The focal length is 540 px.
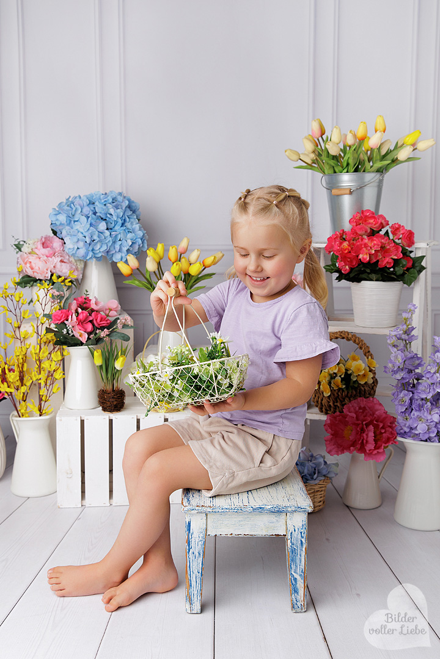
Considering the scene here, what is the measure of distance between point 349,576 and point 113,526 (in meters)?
0.78

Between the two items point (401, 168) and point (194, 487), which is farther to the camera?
point (401, 168)

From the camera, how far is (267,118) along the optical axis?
2598mm

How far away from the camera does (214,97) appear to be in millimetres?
2584

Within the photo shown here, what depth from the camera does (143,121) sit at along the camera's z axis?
2592mm

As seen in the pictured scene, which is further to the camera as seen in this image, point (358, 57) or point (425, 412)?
point (358, 57)

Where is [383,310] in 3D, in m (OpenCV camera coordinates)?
(0.62, -0.07, 2.02)

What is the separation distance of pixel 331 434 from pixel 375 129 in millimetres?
1220

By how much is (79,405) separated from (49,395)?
24 cm

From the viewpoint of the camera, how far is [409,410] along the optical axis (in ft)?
5.88

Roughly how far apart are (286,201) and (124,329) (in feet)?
3.58

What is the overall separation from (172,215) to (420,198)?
1.24 metres

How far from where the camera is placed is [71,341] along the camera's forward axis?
6.62 ft

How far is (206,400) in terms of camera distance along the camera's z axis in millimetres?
1184

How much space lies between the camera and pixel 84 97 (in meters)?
2.58

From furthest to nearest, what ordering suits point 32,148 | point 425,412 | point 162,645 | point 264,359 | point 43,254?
point 32,148 > point 43,254 > point 425,412 > point 264,359 > point 162,645

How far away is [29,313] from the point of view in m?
2.30

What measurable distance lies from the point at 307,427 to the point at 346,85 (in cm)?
166

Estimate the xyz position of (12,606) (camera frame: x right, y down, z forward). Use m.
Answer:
(-0.52, 0.70, 1.35)

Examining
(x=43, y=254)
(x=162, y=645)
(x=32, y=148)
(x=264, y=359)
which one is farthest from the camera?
(x=32, y=148)

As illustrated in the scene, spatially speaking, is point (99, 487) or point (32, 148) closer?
point (99, 487)

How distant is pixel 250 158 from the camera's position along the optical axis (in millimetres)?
2619

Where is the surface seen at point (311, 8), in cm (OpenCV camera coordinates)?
(44, -152, 254)
